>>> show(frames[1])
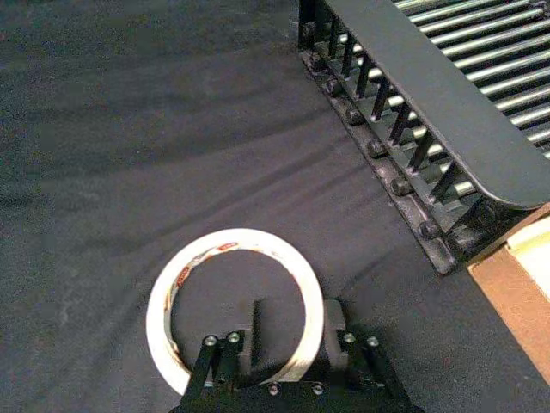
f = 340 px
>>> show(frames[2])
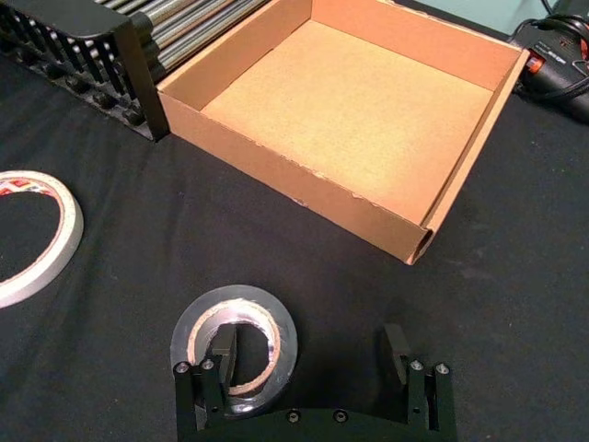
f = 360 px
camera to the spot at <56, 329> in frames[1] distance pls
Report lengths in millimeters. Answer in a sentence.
The camera is separated from the spot at <56, 329> in frames[1] by 186 millimetres.
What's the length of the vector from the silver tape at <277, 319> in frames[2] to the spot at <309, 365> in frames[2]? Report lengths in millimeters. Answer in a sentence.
Measured in 3D, the distance from the silver tape at <277, 319> in frames[2] to the spot at <309, 365> in frames[2] is 29 millimetres.
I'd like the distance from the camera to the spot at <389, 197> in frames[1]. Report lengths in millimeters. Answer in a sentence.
The camera's distance to the spot at <389, 197> in frames[1] comes out to 215 millimetres.
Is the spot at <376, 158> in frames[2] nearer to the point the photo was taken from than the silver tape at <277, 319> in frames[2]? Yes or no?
no
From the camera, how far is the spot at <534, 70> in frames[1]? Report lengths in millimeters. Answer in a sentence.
The z-distance from the camera to the spot at <534, 70> in frames[1] is 260 millimetres.
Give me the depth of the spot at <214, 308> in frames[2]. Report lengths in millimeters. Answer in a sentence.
The estimated depth of the spot at <214, 308> in frames[2] from the camera is 191 millimetres.
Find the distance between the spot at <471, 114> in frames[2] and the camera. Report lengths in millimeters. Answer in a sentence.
The camera sees the spot at <471, 114> in frames[2] at a depth of 290 millimetres.
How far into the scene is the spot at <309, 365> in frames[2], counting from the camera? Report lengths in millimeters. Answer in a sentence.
The scene depth at the spot at <309, 365> in frames[2] is 188 millimetres.
